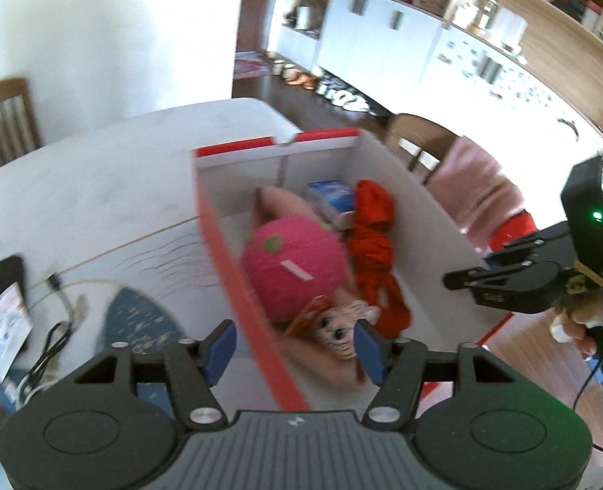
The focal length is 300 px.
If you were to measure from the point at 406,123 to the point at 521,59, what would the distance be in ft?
5.064

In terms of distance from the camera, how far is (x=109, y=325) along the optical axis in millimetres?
255

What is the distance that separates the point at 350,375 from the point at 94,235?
0.327 meters

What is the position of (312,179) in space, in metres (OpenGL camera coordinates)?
(0.015, 0.085, -0.387)

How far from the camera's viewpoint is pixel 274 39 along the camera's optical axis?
8.360 ft

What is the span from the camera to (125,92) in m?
0.946

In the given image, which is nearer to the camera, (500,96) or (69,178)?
(69,178)

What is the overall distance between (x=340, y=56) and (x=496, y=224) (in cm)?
214.1

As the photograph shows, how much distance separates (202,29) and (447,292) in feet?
4.063

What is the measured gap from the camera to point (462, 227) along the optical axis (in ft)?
1.970

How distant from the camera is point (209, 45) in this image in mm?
1017

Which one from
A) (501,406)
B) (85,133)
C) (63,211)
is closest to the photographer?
(501,406)

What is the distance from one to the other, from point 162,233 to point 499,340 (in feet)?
4.970

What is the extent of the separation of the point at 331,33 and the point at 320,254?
2.487 m

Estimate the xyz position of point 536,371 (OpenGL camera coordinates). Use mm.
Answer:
(1250, -651, -1145)

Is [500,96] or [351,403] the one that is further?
[500,96]

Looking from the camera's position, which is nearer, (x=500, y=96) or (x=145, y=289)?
(x=145, y=289)

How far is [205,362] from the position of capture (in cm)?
9.5

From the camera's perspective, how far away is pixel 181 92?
1.123 m

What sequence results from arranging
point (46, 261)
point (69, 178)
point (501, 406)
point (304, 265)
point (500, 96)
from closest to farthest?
point (501, 406) < point (304, 265) < point (46, 261) < point (69, 178) < point (500, 96)

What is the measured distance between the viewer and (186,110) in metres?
0.502

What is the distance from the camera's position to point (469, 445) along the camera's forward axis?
0.045 meters

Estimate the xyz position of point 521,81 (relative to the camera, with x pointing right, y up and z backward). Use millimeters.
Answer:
(1186, 886, -1141)
